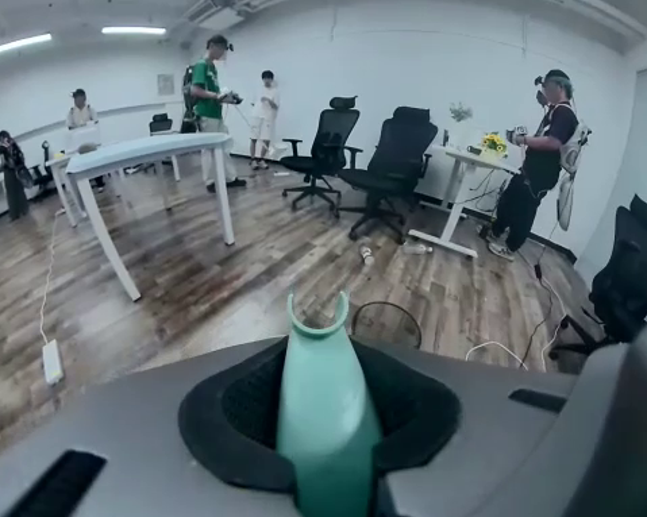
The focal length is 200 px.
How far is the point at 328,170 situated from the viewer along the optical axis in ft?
6.170

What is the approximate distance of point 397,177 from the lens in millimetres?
1479

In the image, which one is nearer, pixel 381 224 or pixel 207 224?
pixel 207 224

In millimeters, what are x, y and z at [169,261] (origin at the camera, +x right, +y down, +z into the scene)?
(-1029, 37, 1165)

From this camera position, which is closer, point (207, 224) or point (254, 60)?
point (207, 224)

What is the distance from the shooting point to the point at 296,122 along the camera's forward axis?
2.832 meters

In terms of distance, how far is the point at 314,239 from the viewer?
151.8 cm

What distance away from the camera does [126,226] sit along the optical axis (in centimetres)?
143.7

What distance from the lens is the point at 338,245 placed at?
148.0 cm

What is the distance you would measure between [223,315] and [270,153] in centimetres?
333.8

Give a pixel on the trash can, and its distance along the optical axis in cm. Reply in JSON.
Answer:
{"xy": [385, 324], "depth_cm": 91.5}

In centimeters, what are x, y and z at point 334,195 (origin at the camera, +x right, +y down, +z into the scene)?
(13.0, -74.5, 230.5)

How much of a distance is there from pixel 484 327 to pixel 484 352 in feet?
0.574

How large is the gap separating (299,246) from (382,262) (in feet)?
1.939

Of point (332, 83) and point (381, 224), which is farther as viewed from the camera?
point (332, 83)

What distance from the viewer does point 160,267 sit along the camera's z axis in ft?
3.618

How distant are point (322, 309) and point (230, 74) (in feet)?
15.443

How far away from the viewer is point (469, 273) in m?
1.326
